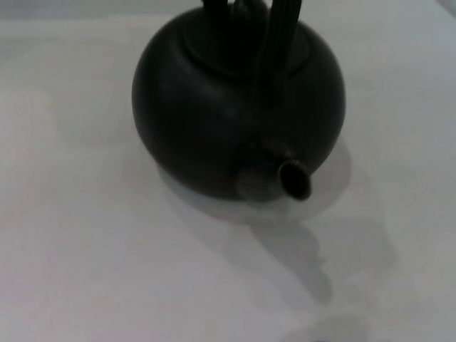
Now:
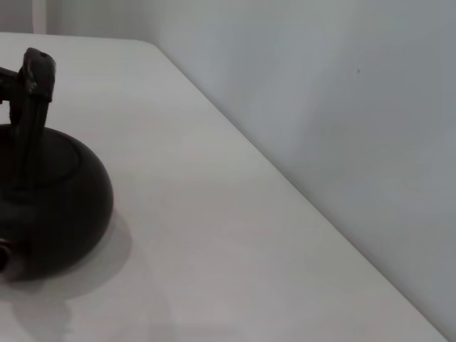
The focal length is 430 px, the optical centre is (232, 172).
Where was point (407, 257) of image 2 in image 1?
out of view
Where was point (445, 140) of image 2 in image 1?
out of view
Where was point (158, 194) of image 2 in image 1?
[361, 101]
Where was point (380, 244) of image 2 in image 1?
out of view
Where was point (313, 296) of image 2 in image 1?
out of view
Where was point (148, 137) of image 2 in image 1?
[340, 29]
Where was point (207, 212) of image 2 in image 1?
[427, 128]
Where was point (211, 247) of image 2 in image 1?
[439, 174]
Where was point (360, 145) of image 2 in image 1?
out of view
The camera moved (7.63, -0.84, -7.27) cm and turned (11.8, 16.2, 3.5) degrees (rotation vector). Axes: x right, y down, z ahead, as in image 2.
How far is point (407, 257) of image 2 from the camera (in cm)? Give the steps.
In image 1: out of view, so can't triangulate
Depth ~ 41.7 cm
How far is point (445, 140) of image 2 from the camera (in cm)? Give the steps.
In image 1: out of view, so can't triangulate
Depth ~ 36.9 cm
